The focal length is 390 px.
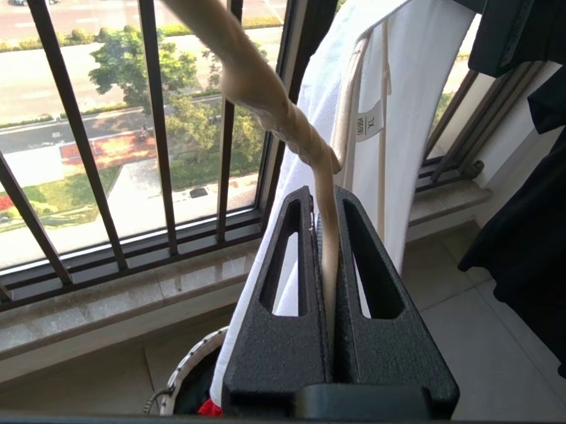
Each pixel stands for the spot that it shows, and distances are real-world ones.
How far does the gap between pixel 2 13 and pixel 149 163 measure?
0.992 ft

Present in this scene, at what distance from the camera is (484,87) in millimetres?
1018

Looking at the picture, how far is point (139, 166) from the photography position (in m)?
0.69

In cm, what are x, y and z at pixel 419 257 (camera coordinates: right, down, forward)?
(47.7, 16.0, 134.3)

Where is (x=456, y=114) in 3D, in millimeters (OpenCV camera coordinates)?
(479, -265, 1073)

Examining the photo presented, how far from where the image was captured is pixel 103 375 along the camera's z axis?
92.5 centimetres

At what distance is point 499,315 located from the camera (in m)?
1.32

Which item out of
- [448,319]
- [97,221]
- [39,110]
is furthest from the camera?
[448,319]

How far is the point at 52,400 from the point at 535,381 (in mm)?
1384

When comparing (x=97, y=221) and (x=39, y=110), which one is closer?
(x=39, y=110)

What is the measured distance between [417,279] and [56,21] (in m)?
1.20

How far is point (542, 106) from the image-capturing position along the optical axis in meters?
0.58

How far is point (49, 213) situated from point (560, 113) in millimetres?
823

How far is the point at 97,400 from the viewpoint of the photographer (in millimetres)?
898

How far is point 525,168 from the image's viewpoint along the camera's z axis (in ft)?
3.77

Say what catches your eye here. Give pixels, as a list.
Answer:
- hanger (266, 96)

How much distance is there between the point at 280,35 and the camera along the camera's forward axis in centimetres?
63.8

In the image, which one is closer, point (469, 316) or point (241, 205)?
point (241, 205)
